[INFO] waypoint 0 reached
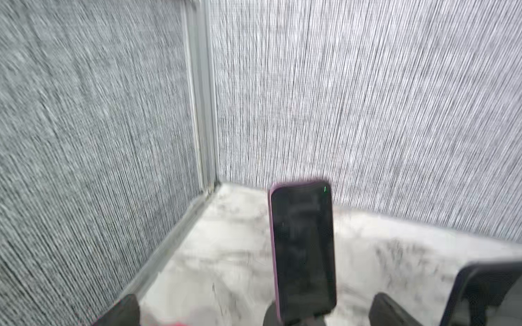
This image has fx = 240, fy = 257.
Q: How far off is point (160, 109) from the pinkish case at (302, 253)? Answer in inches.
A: 13 inches
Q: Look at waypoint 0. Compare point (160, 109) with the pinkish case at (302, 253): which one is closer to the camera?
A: the pinkish case at (302, 253)
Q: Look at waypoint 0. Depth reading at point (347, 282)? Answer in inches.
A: 14 inches
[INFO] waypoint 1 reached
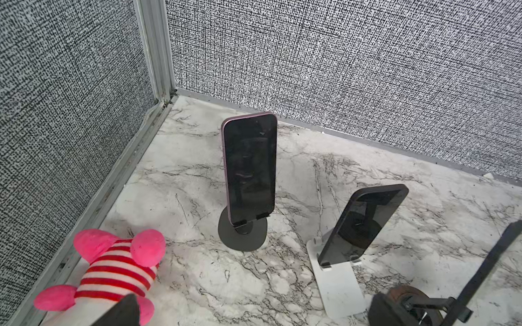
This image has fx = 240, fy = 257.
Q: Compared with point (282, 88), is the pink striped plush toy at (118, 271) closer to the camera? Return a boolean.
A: true
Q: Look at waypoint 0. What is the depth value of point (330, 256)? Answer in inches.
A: 10 inches
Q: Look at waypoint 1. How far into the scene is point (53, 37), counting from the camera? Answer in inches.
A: 12 inches
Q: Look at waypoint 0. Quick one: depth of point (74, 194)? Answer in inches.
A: 11 inches
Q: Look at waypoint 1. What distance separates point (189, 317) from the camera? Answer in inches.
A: 12 inches
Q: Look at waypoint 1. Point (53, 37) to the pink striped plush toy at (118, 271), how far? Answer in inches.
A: 11 inches
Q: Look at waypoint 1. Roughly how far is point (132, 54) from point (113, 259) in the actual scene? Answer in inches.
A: 15 inches
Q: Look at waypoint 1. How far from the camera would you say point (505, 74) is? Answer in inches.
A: 18 inches
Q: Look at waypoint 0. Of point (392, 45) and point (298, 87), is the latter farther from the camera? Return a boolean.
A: true
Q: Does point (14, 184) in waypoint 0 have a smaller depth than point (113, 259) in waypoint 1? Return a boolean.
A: true
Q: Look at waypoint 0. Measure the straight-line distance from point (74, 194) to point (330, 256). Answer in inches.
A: 12 inches
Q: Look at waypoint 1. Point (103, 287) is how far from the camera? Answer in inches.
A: 10 inches
